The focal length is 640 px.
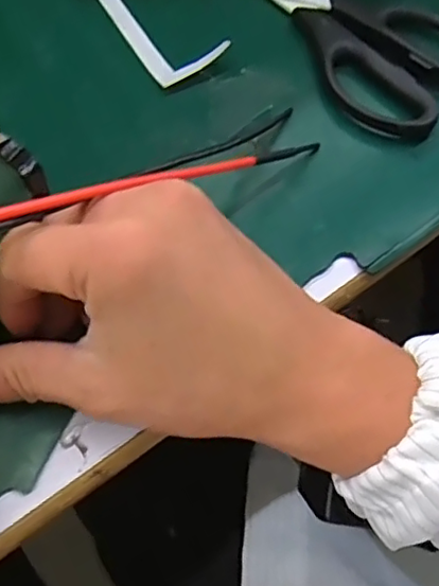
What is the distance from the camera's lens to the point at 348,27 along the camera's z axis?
1.084ft

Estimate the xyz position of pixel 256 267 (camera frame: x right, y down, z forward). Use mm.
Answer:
(12, -9, 216)

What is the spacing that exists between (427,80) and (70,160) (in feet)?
0.598

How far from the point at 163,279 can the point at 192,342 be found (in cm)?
2.2

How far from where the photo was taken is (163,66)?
1.053ft

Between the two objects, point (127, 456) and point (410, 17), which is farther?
point (410, 17)

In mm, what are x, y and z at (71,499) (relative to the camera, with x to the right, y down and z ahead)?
(-52, 73, 232)

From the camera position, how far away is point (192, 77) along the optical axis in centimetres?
31.7

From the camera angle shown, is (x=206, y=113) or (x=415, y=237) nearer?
(x=415, y=237)

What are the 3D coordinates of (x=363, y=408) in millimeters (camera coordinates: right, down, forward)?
(47, 38, 208)

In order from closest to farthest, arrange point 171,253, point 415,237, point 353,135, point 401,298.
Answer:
point 171,253
point 415,237
point 353,135
point 401,298

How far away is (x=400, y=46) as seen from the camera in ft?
1.065

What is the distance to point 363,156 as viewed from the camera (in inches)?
12.05

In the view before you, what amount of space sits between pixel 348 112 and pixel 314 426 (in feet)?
0.569

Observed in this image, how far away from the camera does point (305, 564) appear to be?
0.381 metres

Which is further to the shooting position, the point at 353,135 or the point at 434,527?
the point at 353,135

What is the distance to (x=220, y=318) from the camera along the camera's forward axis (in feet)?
0.632

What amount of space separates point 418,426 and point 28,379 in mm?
129

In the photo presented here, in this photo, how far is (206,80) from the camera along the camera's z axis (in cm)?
32.1

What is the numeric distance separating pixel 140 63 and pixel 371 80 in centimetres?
11.7

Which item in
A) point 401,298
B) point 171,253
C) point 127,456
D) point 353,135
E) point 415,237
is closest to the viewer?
point 171,253

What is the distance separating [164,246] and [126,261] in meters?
0.012

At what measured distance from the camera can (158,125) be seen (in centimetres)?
30.7
